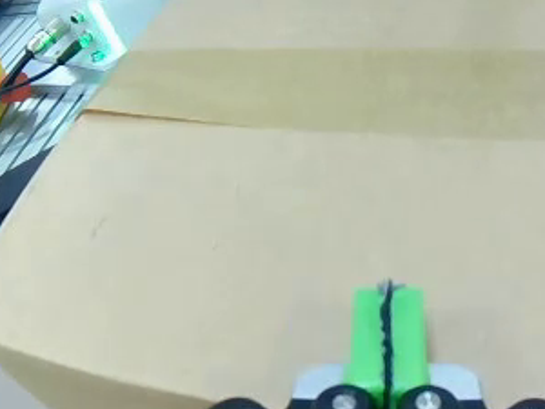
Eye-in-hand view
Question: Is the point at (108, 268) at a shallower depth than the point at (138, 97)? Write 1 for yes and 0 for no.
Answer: 1

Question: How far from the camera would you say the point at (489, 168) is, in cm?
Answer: 19.8cm from the camera.

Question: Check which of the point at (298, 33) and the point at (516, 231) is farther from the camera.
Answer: The point at (298, 33), it's more distant.

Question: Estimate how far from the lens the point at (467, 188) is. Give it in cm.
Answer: The camera is 19.5cm from the point at (467, 188).

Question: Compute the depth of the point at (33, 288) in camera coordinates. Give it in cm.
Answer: Roughly 21.2cm from the viewpoint.

